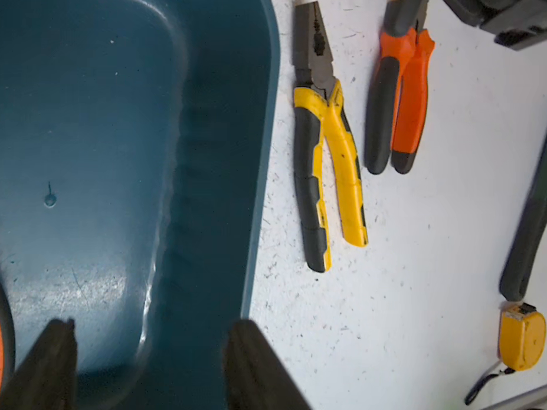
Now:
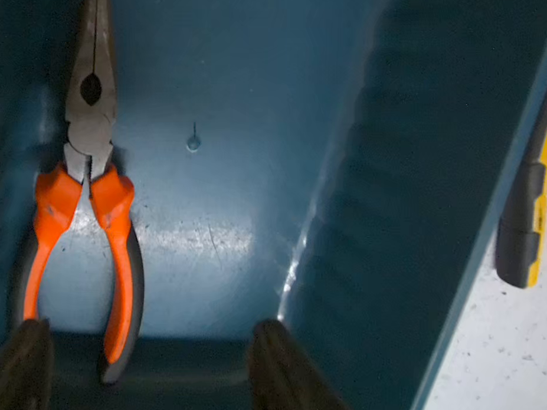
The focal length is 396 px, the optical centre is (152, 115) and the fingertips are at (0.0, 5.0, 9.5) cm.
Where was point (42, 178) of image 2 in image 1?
out of view
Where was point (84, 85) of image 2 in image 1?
out of view
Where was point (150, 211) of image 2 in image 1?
[17, 266]
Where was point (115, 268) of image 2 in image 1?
out of view
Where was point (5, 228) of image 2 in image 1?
out of view
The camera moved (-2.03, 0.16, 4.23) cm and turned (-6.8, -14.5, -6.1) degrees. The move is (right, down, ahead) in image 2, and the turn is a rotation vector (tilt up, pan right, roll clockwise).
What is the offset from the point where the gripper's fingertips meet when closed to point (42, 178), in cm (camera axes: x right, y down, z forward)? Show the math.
In image 1: out of view, so can't triangulate
Depth ≈ 15.0 cm
Right of the camera ≈ -4.2 cm
Down from the camera ≈ 2.2 cm
From the fingertips = (right, down, depth) - fingertips = (-4.2, 2.2, 15.0) - (0.0, 5.0, 9.5) = (-4.2, -2.8, 5.5) cm
Is that point where the fingertips would close? no
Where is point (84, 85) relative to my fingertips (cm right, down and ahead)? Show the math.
In image 1: out of view, so can't triangulate
Depth ≈ 14.3 cm
Right of the camera = (x - centre x) × depth / focal length = (84 - 152) × 14.3 / 396 = -2.5 cm
Down from the camera = (y - centre y) × depth / focal length = (85 - 115) × 14.3 / 396 = -1.1 cm
From the fingertips = (right, down, depth) - fingertips = (-2.5, -1.1, 14.3) - (0.0, 5.0, 9.5) = (-2.5, -6.1, 4.8) cm
Is that point where the fingertips would close? no
